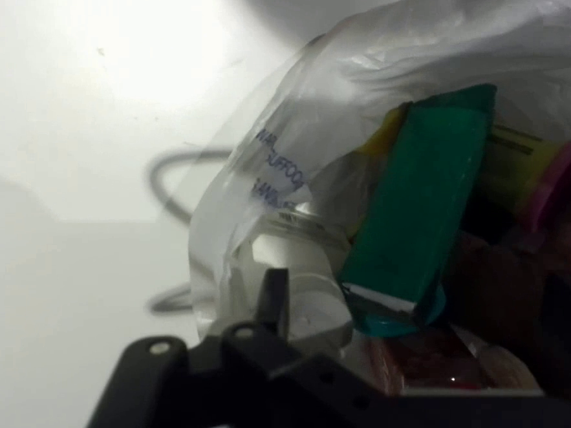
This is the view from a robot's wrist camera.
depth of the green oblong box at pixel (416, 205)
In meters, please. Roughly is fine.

About 0.19 meters.

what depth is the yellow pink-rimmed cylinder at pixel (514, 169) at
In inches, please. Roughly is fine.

Roughly 9 inches from the viewpoint.

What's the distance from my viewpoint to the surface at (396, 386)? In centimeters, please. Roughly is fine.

The camera is 23 centimeters from the surface at (396, 386).

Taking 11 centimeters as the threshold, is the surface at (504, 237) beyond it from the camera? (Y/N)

Y

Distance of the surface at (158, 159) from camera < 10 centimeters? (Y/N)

N

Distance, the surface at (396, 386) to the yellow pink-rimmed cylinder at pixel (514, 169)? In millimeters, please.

I'd say 124 millimeters.

